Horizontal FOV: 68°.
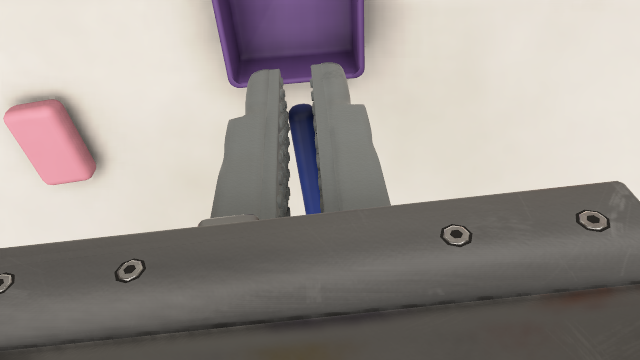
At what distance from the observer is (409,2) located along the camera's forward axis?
0.235m

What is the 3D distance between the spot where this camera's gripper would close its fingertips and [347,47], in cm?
9.5

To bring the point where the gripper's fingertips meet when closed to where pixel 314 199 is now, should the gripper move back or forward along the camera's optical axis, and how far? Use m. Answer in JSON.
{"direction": "forward", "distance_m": 0.024}

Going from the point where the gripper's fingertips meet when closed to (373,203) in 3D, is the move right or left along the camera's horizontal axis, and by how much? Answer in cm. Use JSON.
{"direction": "right", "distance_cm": 1.8}

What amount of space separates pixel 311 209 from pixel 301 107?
0.044 metres

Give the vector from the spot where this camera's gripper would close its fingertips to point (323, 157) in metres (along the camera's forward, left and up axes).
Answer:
(-0.047, -0.008, -0.024)

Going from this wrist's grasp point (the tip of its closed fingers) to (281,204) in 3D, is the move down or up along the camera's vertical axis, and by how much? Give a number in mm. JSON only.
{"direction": "down", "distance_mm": 35}

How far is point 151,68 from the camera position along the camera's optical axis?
0.821 ft

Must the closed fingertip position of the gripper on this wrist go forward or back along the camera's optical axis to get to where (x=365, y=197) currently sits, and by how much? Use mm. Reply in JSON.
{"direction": "back", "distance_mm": 61}

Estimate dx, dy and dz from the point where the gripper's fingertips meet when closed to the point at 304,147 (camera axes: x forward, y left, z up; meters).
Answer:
(0.009, -0.002, -0.018)

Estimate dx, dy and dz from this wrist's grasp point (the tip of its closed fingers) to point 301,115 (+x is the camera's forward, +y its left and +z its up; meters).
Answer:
(0.002, -0.001, -0.007)

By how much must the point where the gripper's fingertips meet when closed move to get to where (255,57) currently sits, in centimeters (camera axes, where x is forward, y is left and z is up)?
(8.4, 2.6, 3.4)

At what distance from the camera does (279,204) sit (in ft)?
0.347

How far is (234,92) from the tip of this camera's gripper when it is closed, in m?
0.110

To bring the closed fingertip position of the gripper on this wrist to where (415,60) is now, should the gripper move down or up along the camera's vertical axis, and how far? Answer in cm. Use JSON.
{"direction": "up", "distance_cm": 3.5}

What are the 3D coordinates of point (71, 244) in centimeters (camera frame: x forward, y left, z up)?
(7.9, 4.2, -1.1)

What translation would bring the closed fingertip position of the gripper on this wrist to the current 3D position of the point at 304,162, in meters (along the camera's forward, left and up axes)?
(0.013, -0.001, -0.023)

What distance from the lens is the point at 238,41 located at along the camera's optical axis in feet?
0.787
